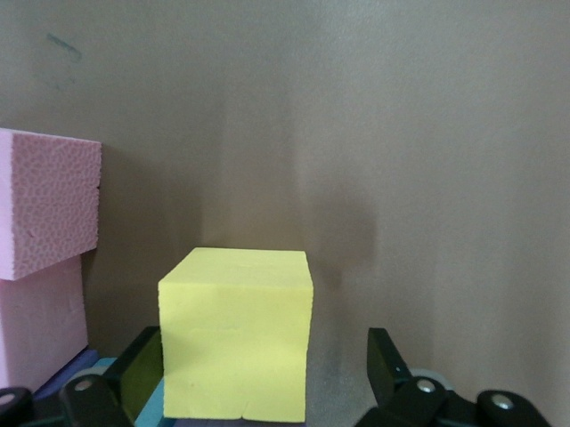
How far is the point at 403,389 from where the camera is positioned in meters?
0.106

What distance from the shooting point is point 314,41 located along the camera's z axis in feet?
0.587

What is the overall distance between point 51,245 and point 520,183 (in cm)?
24.2

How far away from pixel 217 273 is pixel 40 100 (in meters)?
0.141

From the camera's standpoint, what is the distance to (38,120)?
0.188 metres

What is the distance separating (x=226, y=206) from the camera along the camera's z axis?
19.2 centimetres

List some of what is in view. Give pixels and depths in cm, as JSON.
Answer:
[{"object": "yellow block", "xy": [236, 334], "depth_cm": 14.0}]

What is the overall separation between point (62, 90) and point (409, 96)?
186 millimetres

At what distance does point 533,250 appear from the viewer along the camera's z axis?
19.3 cm

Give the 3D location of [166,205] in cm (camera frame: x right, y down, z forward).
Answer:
(-6.8, -0.6, 19.3)

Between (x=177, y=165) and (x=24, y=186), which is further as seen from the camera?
(x=177, y=165)

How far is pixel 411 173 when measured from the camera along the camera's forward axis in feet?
0.617

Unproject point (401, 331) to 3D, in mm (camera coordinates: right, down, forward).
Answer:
(67, 67, 202)

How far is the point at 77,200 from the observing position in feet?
0.572

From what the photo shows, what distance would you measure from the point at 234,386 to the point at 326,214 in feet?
0.319

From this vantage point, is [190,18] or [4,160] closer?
[4,160]

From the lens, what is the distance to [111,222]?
19.6cm

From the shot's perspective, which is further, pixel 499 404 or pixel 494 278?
pixel 494 278
